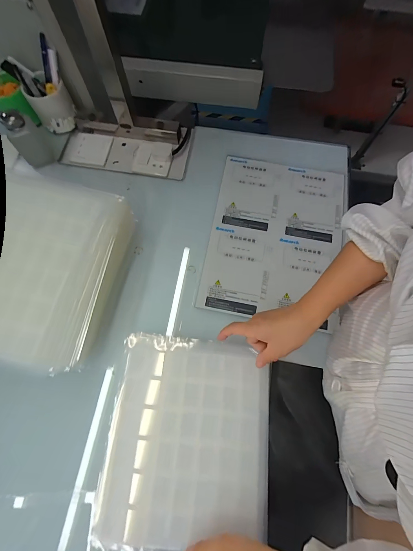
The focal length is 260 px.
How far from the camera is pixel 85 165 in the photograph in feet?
2.032

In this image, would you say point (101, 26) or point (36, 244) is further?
point (101, 26)

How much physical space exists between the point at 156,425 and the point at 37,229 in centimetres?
35.0

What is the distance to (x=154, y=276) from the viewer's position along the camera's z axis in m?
0.633

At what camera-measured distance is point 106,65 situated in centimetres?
50.1

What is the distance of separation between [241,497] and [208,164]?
619mm

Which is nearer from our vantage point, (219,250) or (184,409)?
(184,409)

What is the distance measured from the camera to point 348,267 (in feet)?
1.157

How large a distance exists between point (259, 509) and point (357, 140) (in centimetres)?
123.4

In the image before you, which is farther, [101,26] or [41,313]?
[101,26]

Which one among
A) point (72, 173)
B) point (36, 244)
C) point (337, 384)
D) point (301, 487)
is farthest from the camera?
point (72, 173)

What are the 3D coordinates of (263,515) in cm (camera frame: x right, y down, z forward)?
(7.6, 32.1, 34.4)

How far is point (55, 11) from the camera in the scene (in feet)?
1.573

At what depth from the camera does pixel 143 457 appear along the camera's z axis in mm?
381

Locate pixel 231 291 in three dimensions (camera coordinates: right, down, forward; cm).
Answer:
(4.9, 3.0, 50.2)

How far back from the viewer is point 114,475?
375 millimetres

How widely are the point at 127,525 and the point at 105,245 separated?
0.405 metres

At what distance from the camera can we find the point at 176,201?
2.006 ft

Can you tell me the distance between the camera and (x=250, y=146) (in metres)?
0.615

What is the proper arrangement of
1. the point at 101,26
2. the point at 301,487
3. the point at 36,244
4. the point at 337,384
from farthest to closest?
the point at 301,487
the point at 101,26
the point at 36,244
the point at 337,384

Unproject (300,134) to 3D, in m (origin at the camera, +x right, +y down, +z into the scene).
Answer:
(0.374, -0.558, 1.023)

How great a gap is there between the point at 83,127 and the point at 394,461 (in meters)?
0.829

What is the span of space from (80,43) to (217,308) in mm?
577
